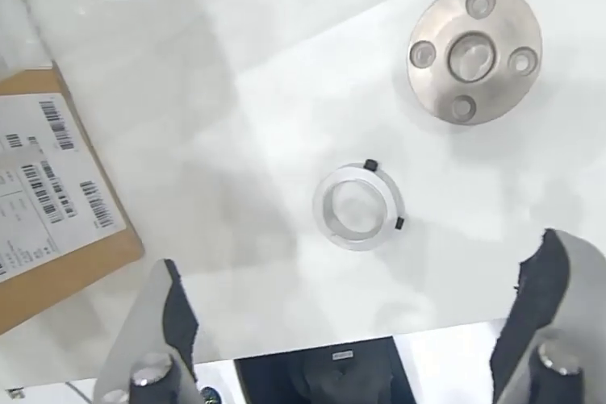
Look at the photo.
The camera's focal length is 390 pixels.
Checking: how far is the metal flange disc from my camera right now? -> 0.163m
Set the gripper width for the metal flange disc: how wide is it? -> 0.057m
